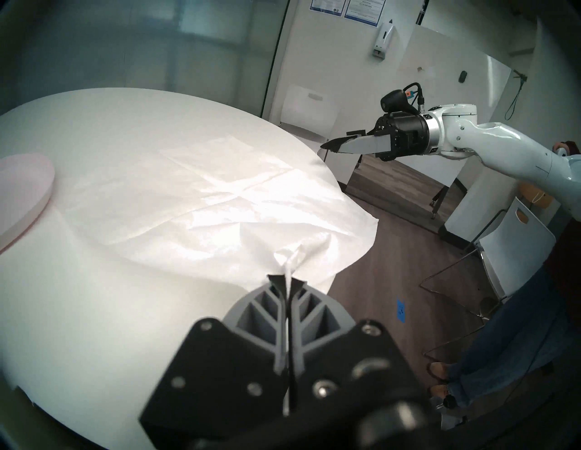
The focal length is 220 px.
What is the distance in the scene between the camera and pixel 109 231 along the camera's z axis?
17.5cm

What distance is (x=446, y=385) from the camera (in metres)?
0.822

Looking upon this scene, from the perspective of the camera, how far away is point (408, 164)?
246.2cm

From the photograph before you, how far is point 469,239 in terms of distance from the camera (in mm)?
1924

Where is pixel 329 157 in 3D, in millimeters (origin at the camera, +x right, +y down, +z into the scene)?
(386, -635, 2075)

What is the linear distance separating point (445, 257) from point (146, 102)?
2.239 meters

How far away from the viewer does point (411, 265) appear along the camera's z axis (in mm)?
1555

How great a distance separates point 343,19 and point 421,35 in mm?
1038

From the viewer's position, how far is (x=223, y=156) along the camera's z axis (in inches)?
13.84

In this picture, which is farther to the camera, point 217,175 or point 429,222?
point 429,222

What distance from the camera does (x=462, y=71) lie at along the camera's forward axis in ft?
5.991

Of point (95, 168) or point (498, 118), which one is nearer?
point (95, 168)

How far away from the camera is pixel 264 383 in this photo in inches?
2.22

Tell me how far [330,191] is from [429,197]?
319.0 cm

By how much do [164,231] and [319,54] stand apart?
202.2 cm

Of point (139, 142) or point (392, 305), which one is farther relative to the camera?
point (392, 305)

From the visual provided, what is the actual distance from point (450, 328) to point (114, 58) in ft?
6.957

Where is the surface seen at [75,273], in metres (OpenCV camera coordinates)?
(-0.161, 0.037, 0.138)

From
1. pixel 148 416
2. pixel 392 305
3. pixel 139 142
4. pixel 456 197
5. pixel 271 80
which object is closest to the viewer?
pixel 148 416

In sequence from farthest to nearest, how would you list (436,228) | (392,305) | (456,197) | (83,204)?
(456,197), (436,228), (392,305), (83,204)

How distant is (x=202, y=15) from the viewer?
899 mm

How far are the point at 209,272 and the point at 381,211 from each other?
218.1cm

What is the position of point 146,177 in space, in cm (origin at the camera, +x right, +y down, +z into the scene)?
(-17.3, -5.6, 25.1)
